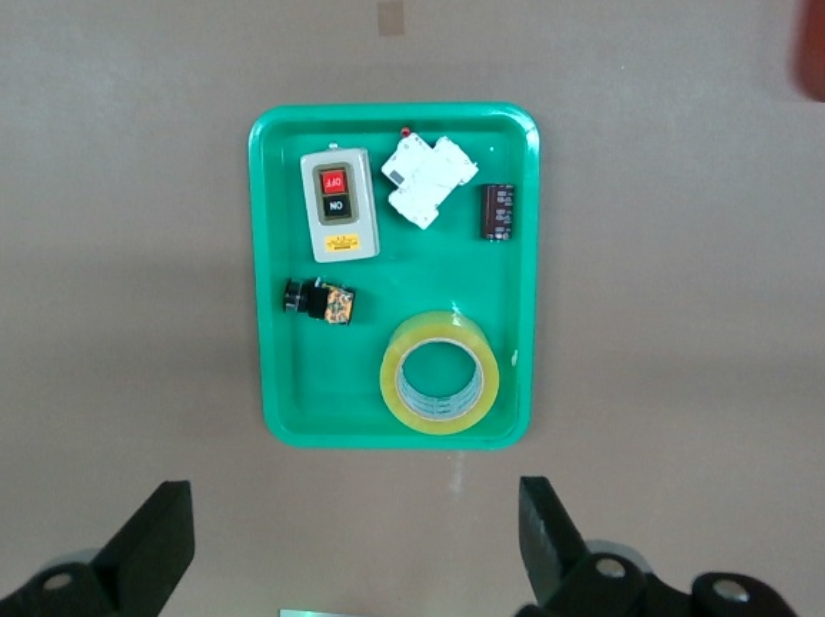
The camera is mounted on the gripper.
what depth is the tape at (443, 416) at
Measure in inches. 20.8 in
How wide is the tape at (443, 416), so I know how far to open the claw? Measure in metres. 0.108 m
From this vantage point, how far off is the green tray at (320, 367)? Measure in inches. 22.4 in
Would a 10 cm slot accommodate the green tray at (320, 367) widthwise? No
